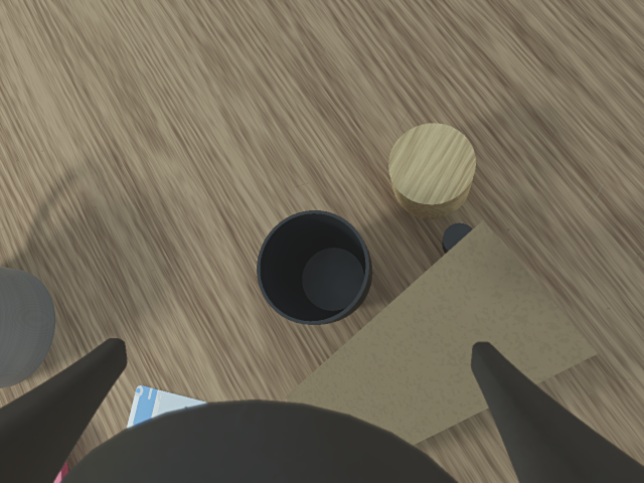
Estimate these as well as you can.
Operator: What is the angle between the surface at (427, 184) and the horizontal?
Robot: 0°
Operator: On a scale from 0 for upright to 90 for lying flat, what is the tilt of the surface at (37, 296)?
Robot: 2°
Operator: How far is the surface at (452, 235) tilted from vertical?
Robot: 90°
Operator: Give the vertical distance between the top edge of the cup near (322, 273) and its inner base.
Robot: 6 cm
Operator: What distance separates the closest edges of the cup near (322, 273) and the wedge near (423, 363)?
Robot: 1 cm
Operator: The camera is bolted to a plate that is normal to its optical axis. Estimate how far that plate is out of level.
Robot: 16°
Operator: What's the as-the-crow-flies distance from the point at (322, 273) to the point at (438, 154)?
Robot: 10 cm
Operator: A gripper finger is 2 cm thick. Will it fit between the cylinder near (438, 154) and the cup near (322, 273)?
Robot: yes
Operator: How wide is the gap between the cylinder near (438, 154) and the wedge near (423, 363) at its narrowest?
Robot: 3 cm
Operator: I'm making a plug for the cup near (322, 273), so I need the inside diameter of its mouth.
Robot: 6 cm
